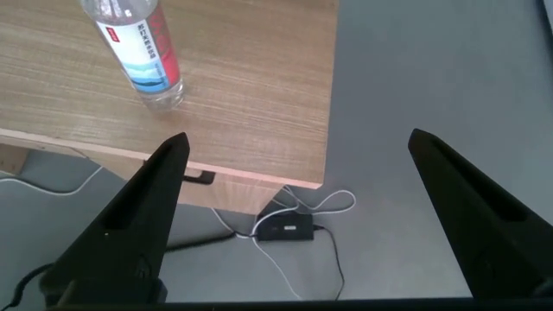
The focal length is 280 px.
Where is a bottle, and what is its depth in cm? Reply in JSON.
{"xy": [130, 20], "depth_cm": 21.1}
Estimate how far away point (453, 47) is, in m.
1.539
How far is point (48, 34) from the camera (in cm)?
36.2
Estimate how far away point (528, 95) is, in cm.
150.5
